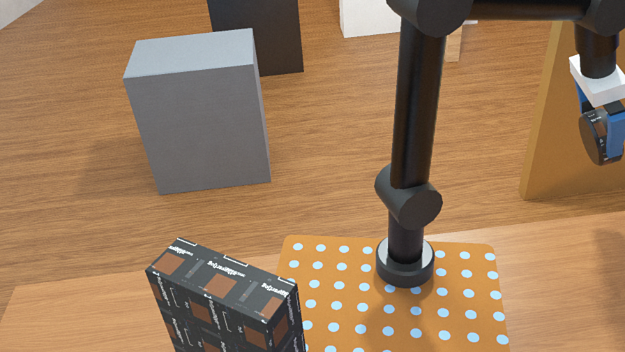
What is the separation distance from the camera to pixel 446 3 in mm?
560

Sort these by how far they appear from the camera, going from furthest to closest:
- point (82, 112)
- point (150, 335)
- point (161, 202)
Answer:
point (82, 112)
point (161, 202)
point (150, 335)

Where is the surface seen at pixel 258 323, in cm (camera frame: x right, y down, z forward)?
(-5.0, 13.7, 51.0)

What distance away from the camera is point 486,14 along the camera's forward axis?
59.9 cm

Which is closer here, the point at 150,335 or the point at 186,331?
the point at 186,331

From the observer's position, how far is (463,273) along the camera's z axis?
0.827 m

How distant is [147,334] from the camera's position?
0.783m

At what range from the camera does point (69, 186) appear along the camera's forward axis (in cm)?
211.0

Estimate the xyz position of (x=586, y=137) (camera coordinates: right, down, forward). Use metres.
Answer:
(0.421, -0.059, 0.840)

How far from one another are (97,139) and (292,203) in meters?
0.992

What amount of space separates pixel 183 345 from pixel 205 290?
5.19 inches

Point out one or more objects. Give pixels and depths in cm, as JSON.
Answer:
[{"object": "can", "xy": [596, 136], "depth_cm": 79.9}]

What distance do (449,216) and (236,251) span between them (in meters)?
0.714

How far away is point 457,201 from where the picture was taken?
1.882 meters

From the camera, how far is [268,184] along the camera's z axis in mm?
2034

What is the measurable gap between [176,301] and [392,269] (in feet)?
1.122

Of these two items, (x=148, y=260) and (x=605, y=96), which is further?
(x=148, y=260)

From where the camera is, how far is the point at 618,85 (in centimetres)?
71.1
